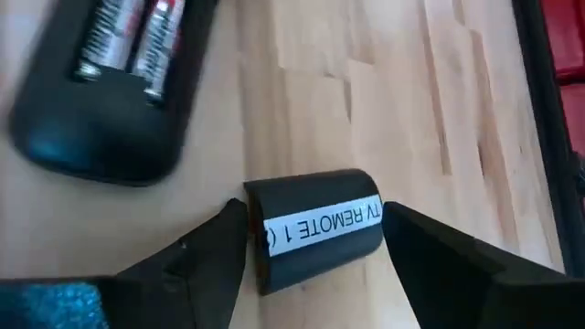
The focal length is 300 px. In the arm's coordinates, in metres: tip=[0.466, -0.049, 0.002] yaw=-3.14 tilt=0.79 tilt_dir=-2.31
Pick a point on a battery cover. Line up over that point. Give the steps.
Battery cover: pixel (314, 228)
Going straight down, the gripper lands at: (319, 215)
Offset right in the image ≈ -0.006 m
Offset up in the image ≈ -0.005 m
Image right, in the arm's axes = (cos(yaw), sin(yaw)) = (cos(-3.14), sin(-3.14)) = (-1.000, -0.002)
Image up, in the arm's axes = (-sin(yaw), cos(yaw)) = (0.002, -1.000)
Move = offset right × image right + offset up × image up = -0.006 × (-1.000, -0.002) + (-0.005) × (0.002, -1.000) = (0.006, 0.005) m
Goal = tip + move = (0.466, -0.049) + (0.006, 0.005) = (0.472, -0.044) m
Distance to move = √(0.006² + 0.005²) = 0.008 m
Lined up to begin with (within 0.02 m)? 0.008 < 0.02, so yes
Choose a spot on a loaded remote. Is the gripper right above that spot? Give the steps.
Loaded remote: pixel (115, 87)
Going straight down, the gripper lands at: (319, 215)
Offset right in the image ≈ -0.069 m
Offset up in the image ≈ 0.031 m
Image right, in the arm's axes = (cos(yaw), sin(yaw)) = (cos(-3.14), sin(-3.14)) = (-1.000, -0.002)
Image up, in the arm's axes = (-sin(yaw), cos(yaw)) = (0.002, -1.000)
Move = offset right × image right + offset up × image up = -0.069 × (-1.000, -0.002) + 0.031 × (0.002, -1.000) = (0.069, -0.031) m
Goal = tip + move = (0.466, -0.049) + (0.069, -0.031) = (0.535, -0.080) m
Distance to move = √(0.069² + (-0.031)²) = 0.076 m
Lined up (within 0.02 m)? 0.076 ≥ 0.02, so no
